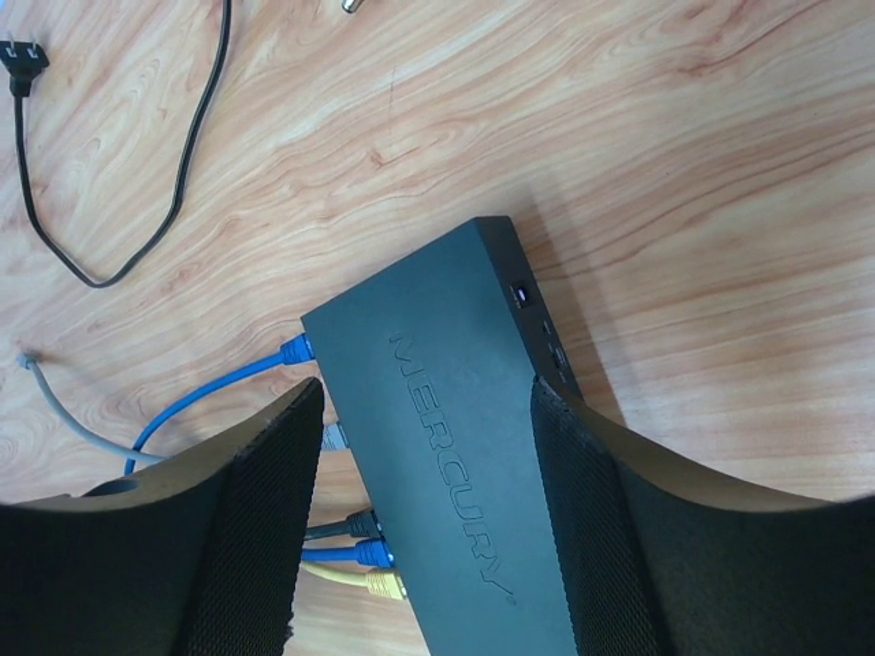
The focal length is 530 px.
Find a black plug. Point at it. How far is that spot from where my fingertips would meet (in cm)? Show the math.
Where the fingertips would meet: at (427, 398), depth ≈ 14.9 cm
Black plug: at (25, 60), depth ≈ 37.5 cm
Forward = object depth - fingertip depth = 37.5 - 14.9 = 22.6 cm
Right of the fingertips ≈ -29.0 cm
Down from the fingertips ≈ -21.0 cm
Distance = sqrt(forward^2 + right^2 + down^2) = sqrt(22.6^2 + (-29.0)^2 + (-21.0)^2) = 42.3 cm
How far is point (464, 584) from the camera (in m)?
0.20
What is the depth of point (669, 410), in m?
0.17
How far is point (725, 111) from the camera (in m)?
0.15
